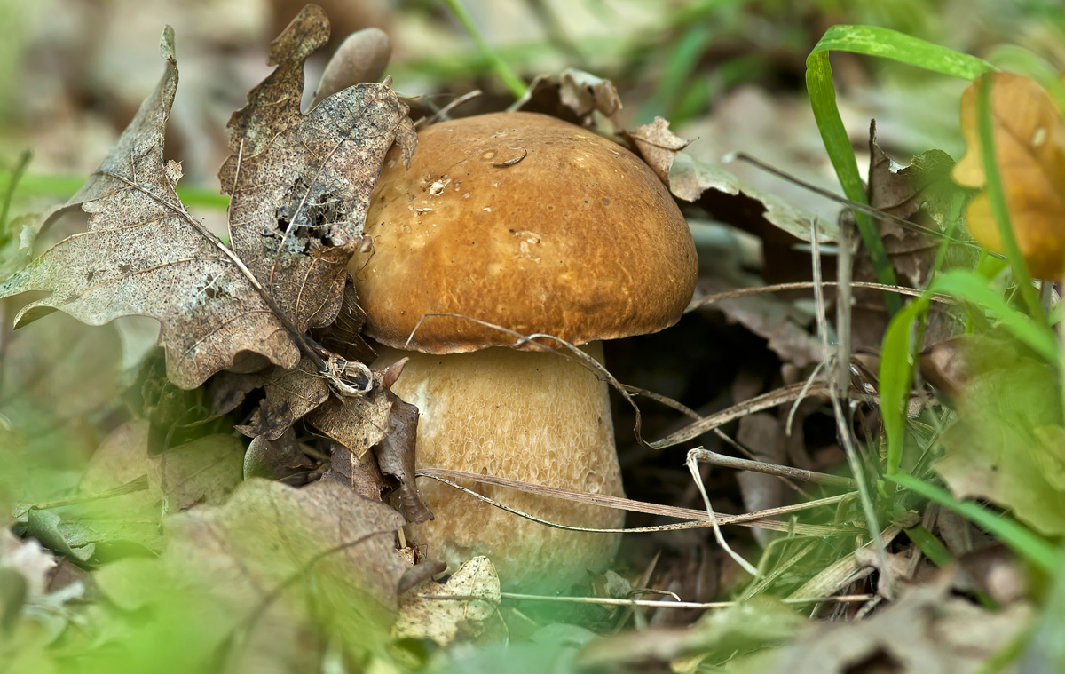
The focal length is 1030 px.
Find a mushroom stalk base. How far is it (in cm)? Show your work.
Location: (516, 447)
Edges: (463, 353), (571, 583)
Apparent span = √((571 − 463)² + (583 − 353)²) = 254 px
Real span ≈ 6.8 cm
Depth = focal length × real span / apparent span = 1030 × 6.8 / 254 = 27.6 cm
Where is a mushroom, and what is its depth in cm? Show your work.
Location: (521, 279)
Edges: (515, 585), (521, 112)
Apparent span = √((521 − 515)² + (585 − 112)²) = 473 px
Real span ≈ 12.1 cm
Depth = focal length × real span / apparent span = 1030 × 12.1 / 473 = 26.3 cm
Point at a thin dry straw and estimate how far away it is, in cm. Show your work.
Location: (640, 507)
Edges: (416, 475), (848, 529)
Apparent span = √((848 − 416)² + (529 − 475)²) = 435 px
Real span ≈ 11.2 cm
Depth = focal length × real span / apparent span = 1030 × 11.2 / 435 = 26.5 cm
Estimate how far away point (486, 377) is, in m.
0.27
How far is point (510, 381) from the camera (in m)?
0.28
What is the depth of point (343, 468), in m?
0.26
